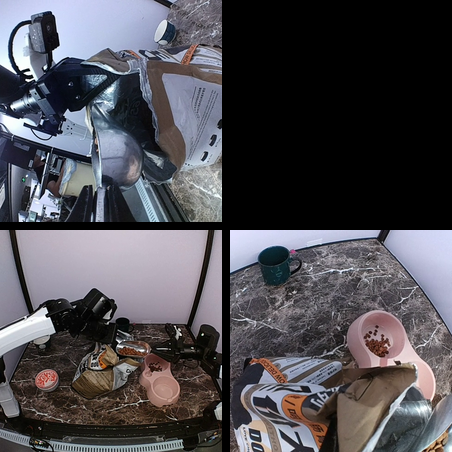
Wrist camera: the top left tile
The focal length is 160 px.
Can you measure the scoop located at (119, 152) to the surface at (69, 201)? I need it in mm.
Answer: around 4048 millimeters
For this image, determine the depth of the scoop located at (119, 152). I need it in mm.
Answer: around 99 millimeters
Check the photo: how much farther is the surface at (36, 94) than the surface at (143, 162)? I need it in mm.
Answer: around 74 millimeters
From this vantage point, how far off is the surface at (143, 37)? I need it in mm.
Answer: around 760 millimeters
